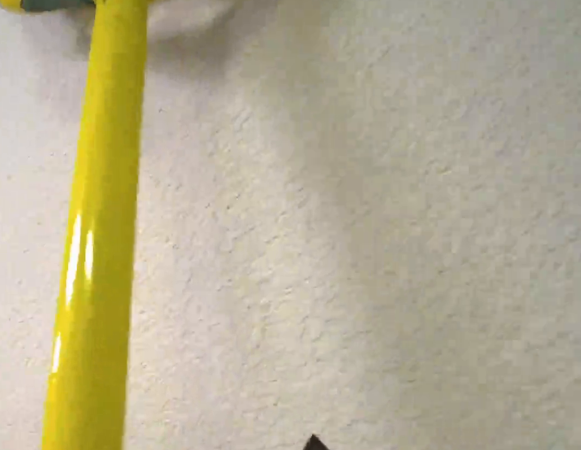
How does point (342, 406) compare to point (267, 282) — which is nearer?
point (342, 406)

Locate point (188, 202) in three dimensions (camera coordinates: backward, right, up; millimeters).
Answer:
(-281, -51, 14)

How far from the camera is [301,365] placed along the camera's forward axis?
0.227 meters

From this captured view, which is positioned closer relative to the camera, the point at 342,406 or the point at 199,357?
the point at 342,406

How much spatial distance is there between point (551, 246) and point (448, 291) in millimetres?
37

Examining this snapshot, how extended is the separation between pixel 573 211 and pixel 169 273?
7.01 inches

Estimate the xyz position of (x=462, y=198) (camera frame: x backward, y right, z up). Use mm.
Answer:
(-212, 62, 10)

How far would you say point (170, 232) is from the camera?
0.283m

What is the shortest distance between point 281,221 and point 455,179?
0.073m

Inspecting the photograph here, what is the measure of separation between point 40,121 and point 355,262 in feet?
0.893

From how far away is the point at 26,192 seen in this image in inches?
14.55

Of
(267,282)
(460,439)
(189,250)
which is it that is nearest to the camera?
(460,439)

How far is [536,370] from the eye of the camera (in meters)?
0.185

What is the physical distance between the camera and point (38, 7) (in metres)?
0.289

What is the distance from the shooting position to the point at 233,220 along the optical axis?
0.861ft

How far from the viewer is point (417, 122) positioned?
22.8cm

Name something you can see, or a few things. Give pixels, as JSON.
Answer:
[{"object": "pole", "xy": [89, 412]}]

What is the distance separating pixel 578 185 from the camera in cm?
19.3
